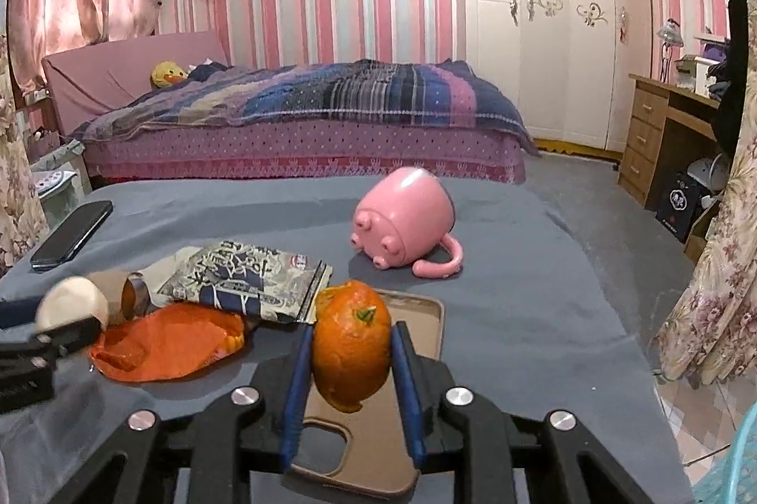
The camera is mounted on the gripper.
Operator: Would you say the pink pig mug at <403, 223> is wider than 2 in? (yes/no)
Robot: yes
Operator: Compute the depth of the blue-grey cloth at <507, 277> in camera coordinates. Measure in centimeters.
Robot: about 28.1 cm
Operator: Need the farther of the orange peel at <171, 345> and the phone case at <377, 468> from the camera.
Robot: the orange peel
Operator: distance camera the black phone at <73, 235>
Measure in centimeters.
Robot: about 36.0 cm
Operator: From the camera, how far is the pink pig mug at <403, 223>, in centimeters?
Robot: about 27.9 cm
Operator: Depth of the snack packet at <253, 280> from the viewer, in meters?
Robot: about 0.249 m
